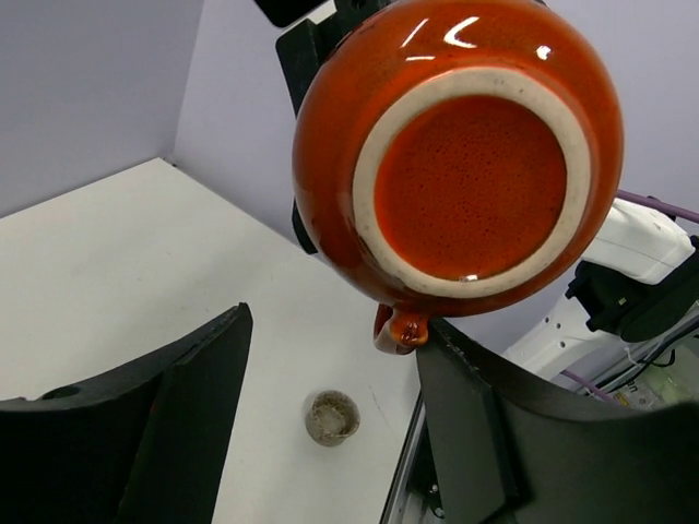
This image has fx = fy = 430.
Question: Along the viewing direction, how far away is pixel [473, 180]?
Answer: 93 millimetres

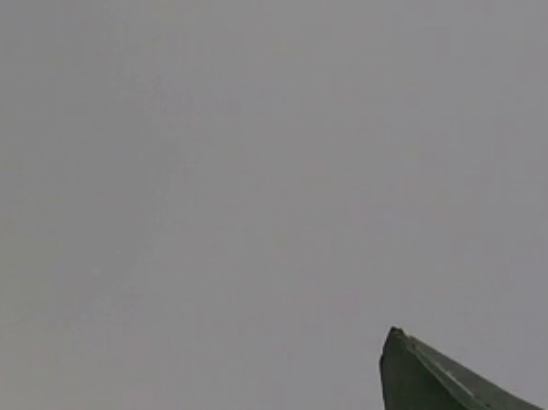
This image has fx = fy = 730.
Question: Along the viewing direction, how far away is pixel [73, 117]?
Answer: 639 millimetres

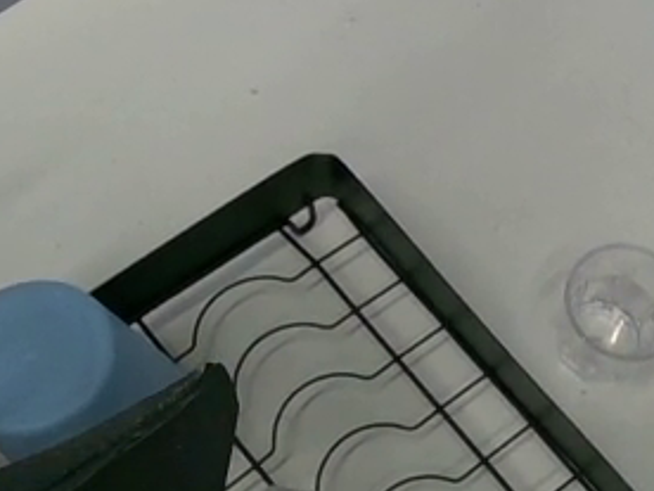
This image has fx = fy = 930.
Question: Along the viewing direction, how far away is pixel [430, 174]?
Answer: 563 millimetres

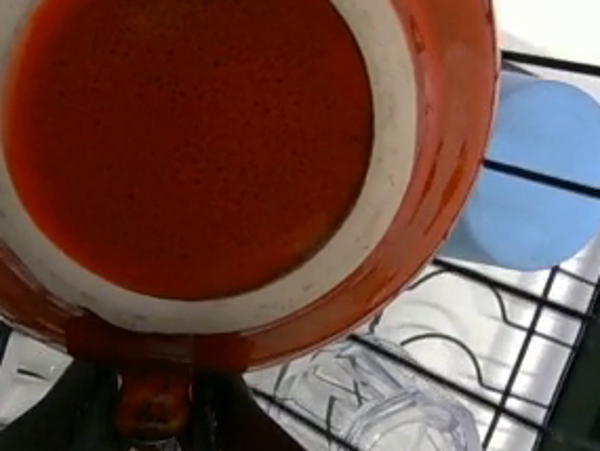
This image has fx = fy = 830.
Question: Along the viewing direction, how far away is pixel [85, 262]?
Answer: 95 millimetres

